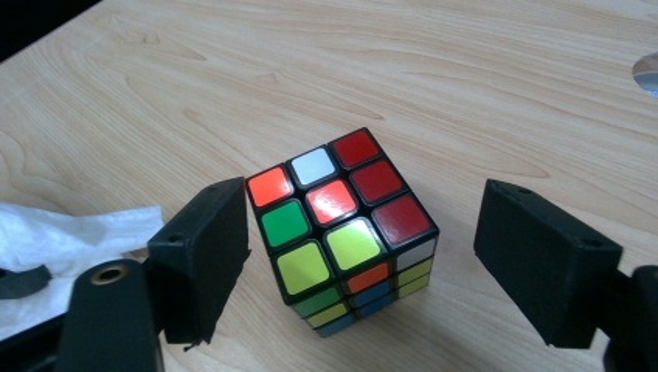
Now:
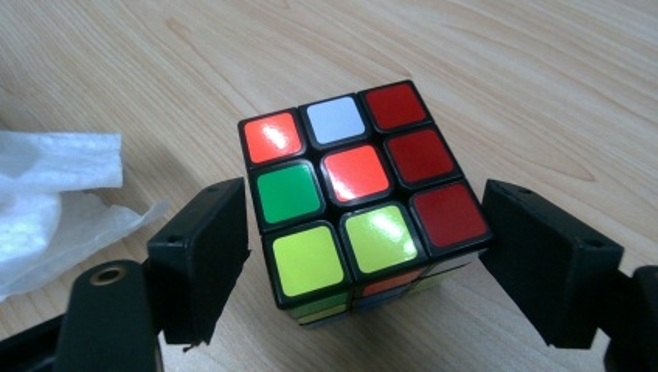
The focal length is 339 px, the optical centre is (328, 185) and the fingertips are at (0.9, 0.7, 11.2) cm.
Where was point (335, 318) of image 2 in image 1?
[343, 322]
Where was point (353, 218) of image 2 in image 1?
[332, 233]
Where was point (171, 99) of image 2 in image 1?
[194, 173]
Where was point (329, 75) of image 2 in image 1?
[316, 130]
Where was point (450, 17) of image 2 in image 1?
[410, 65]
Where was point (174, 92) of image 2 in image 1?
[196, 166]
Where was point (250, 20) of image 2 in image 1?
[248, 98]
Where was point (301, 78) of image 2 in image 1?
[295, 136]
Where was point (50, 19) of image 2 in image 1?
[96, 127]
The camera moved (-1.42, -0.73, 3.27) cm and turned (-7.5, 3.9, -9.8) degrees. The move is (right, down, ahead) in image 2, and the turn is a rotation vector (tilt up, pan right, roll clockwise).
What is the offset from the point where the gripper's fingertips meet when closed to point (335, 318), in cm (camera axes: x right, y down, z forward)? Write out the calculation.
In image 1: (343, 322)
Lens distortion: small
With the camera's turn undone = (343, 322) rotated by (7.5, -3.9, 9.8) degrees = (301, 272)
Shift in y = 272 - 318 = -46 px
Pixels from centre = 272 - 185 = 87 px
Depth = (focal length * move down - pixels from centre * move ahead) / shift = (339 * (-0.73) - 87 * 3.27) / (-46) = (-247.47 - 284.49) / (-46) = -531.96 / (-46) = 11.6 cm
Right of the camera = (x - centre x) * depth / focal length = (335 - 328) * 11.6 / 339 = 0.2 cm
Down from the camera = (y - centre y) * depth / focal length = (318 - 185) * 11.6 / 339 = 4.6 cm
From the fingertips = (right, down, depth) - fingertips = (0.2, 4.6, 11.6) - (0.9, 0.7, 11.2) = (-0.7, 3.9, 0.4) cm
Between the fingers? no
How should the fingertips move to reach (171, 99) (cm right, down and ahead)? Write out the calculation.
In image 1: (194, 173)
Lens distortion: small
With the camera's turn undone = (194, 173) rotated by (7.5, -3.9, 9.8) degrees = (172, 101)
Shift in y = 101 - 99 = 2 px, too small to triangulate
Estimated depth ≈ 17.9 cm
Right of the camera = (x - centre x) * depth / focal length = (171 - 328) * 17.9 / 339 = -8.3 cm
Down from the camera = (y - centre y) * depth / focal length = (99 - 185) * 17.9 / 339 = -4.5 cm
From the fingertips = (right, down, depth) - fingertips = (-8.3, -4.5, 17.9) - (0.9, 0.7, 11.2) = (-9.2, -5.2, 6.7) cm
Between the fingers? no
